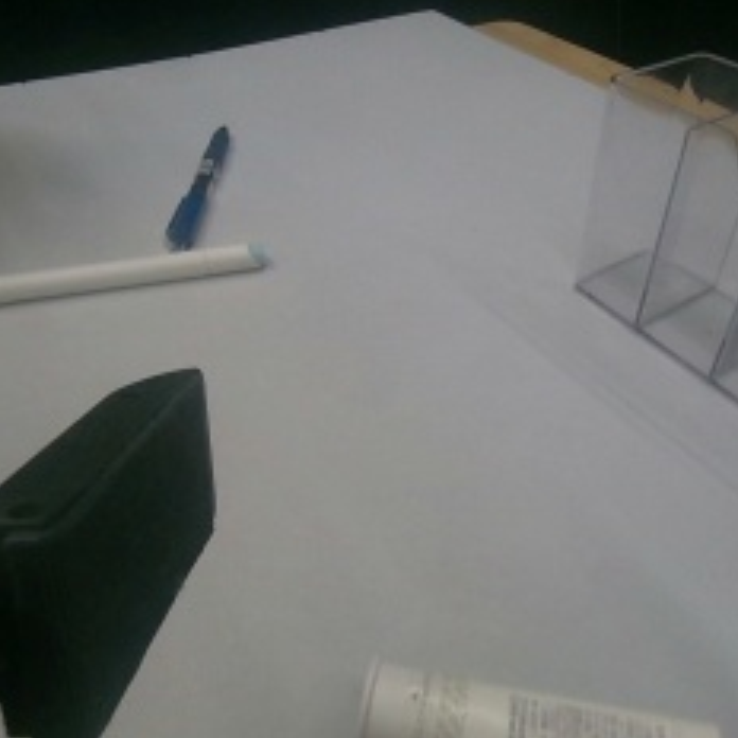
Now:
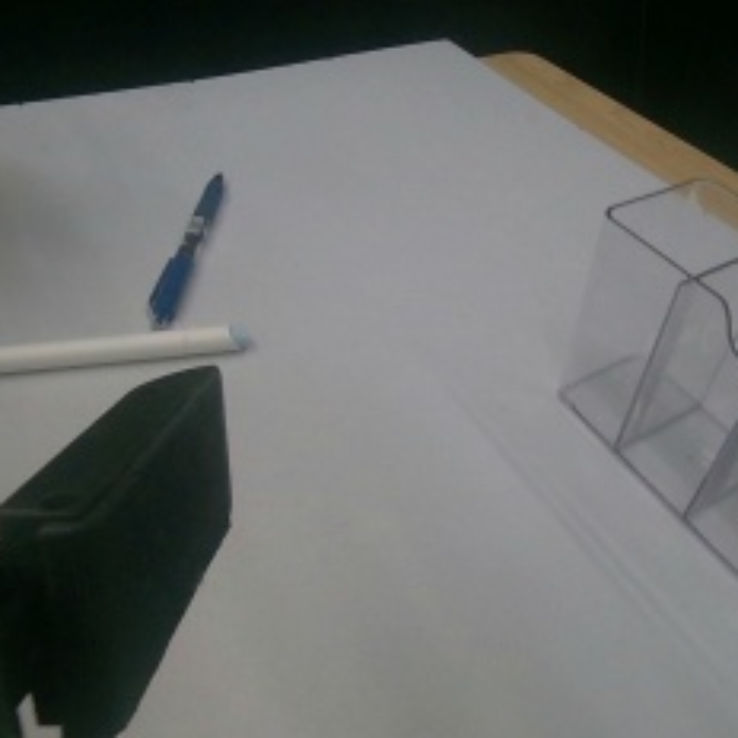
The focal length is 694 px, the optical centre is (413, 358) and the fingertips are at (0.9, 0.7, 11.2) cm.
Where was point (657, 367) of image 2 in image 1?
[667, 250]
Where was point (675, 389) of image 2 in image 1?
[688, 276]
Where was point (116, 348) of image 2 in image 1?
[139, 269]
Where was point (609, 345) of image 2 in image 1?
[617, 246]
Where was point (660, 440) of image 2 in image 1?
[678, 318]
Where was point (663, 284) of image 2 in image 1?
[670, 144]
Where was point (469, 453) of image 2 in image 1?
[492, 340]
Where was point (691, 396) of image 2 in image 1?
[704, 281]
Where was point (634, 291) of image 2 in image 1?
[640, 169]
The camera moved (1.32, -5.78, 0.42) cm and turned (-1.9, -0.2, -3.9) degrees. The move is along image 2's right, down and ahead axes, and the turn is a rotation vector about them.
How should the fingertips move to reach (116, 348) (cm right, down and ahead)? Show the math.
Match in image 1: (139, 269)
Lens distortion: small
Without the rotation = (139, 269) rotated by (1.9, 0.2, 3.9) degrees = (148, 227)
Shift in y = 227 - 348 = -121 px
Pixels from centre = 227 - 358 = -131 px
Depth = (focal length × move down - pixels from centre × move ahead) / shift = (694 × (-5.78) - (-131) × 0.42) / (-121) = (-4011.32 - (-55.02)) / (-121) = -3956.3 / (-121) = 32.7 cm
Right of the camera = (x - centre x) × depth / focal length = (116 - 413) × 32.7 / 694 = -14.0 cm
Down from the camera = (y - centre y) × depth / focal length = (348 - 358) × 32.7 / 694 = -0.5 cm
Offset = (right, down, depth) - fingertips = (-14.0, -0.5, 32.7) - (0.9, 0.7, 11.2) = (-14.9, -1.2, 21.5) cm
Between the fingers? no
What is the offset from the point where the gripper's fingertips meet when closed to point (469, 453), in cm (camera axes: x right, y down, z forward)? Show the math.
Match in image 1: (492, 340)
Lens distortion: small
Without the rotation = (492, 340) rotated by (1.9, 0.2, 3.9) degrees = (496, 322)
Shift in y = 322 - 453 = -131 px
Pixels from centre = 322 - 358 = -36 px
Depth = (focal length × move down - pixels from centre × move ahead) / shift = (694 × (-5.78) - (-36) × 0.42) / (-131) = (-4011.32 - (-15.12)) / (-131) = -3996.2 / (-131) = 30.5 cm
Right of the camera = (x - centre x) × depth / focal length = (469 - 413) × 30.5 / 694 = 2.5 cm
Down from the camera = (y - centre y) × depth / focal length = (453 - 358) × 30.5 / 694 = 4.2 cm
Offset = (right, down, depth) - fingertips = (2.5, 4.2, 30.5) - (0.9, 0.7, 11.2) = (1.6, 3.5, 19.3) cm
Between the fingers? no
